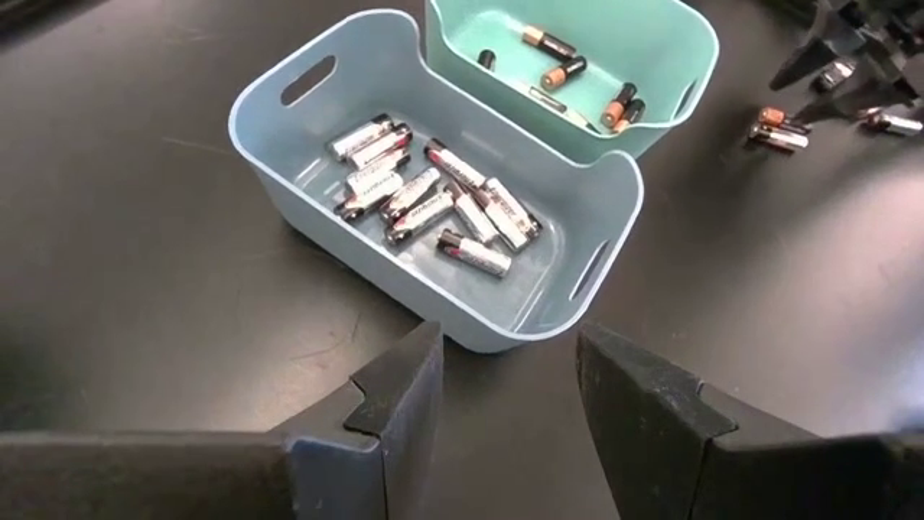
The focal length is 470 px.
Operator: Need to align with the dark copper-ended batteries at x=571, y=72: what's my horizontal and vertical correction in m?
Robot: 0.079 m right, 0.073 m up.
Operator: For alignment with the silvery-white batteries at x=438, y=200, is a left correction of the hand required? Yes or no?
Robot: Yes.
Operator: tcp to the silvery-white batteries at x=438, y=200 along the approach axis, how far
In m, please.
Robot: 0.216 m.
Operator: How far is the dark copper-ended batteries at x=571, y=72 from me, looking through this camera in m?
Robot: 0.402 m.
